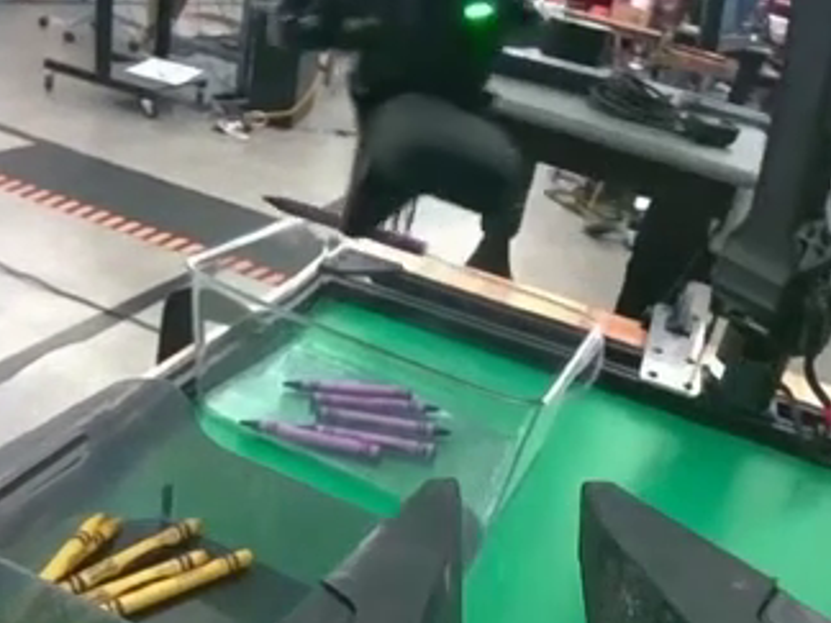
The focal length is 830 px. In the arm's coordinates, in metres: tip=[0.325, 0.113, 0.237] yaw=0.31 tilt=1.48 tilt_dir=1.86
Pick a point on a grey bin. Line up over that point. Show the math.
Grey bin: at (109, 531)
Where the gripper would land: below the picture
Offset right in the picture ≈ -0.139 m
Offset up in the picture ≈ 0.250 m
Picture right, in the arm's axes = (cos(yaw), sin(yaw)) = (cos(0.31), sin(0.31)) = (0.952, 0.305)
Picture up, in the arm's axes = (-sin(yaw), cos(yaw)) = (-0.305, 0.952)
Move = offset right × picture right + offset up × picture up = -0.139 × (0.952, 0.305) + 0.250 × (-0.305, 0.952) = (-0.209, 0.196) m
Target = tip + move = (0.325, 0.113) + (-0.209, 0.196) = (0.116, 0.309) m
Distance to move = √((-0.209)² + 0.196²) = 0.287 m
Lined up to begin with (within 0.02 m)? 0.287 ≥ 0.02, so no
